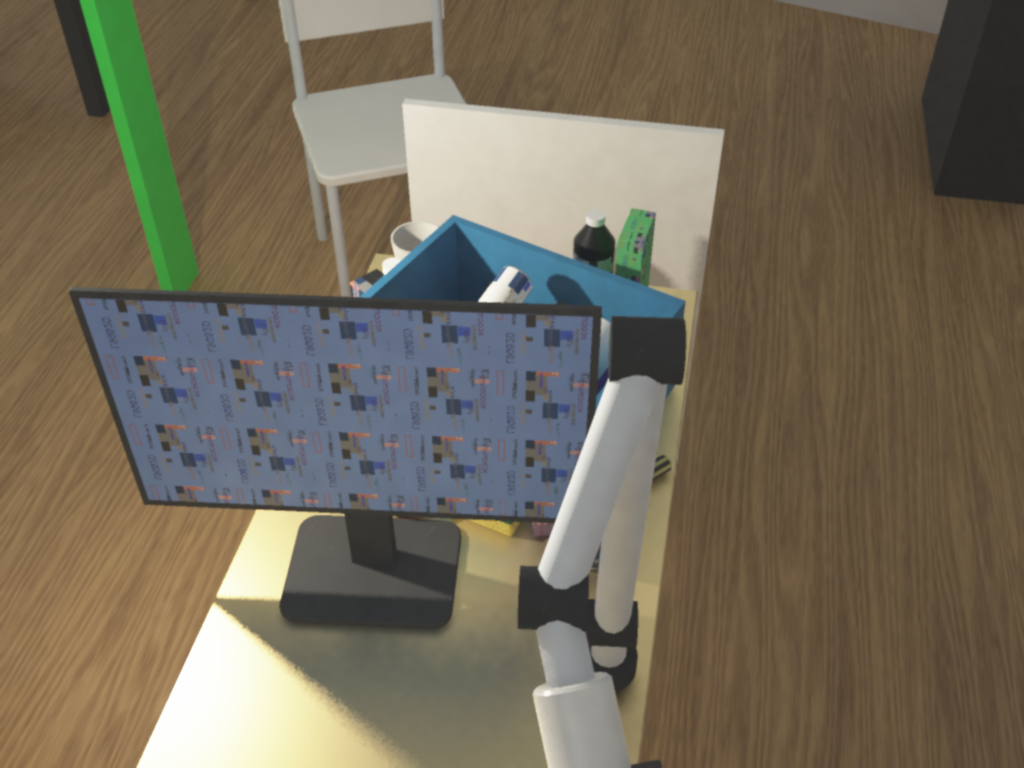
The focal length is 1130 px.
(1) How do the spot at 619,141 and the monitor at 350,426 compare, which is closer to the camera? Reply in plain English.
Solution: Should be the monitor at 350,426.
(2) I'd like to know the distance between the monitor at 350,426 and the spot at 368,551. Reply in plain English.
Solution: That's roughly 0.24 meters.
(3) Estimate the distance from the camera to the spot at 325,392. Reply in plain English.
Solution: Close to 1.25 meters.
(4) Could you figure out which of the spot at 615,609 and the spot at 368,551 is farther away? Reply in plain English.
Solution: The spot at 368,551 is the farther one.
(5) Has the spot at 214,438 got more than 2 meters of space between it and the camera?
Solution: nope
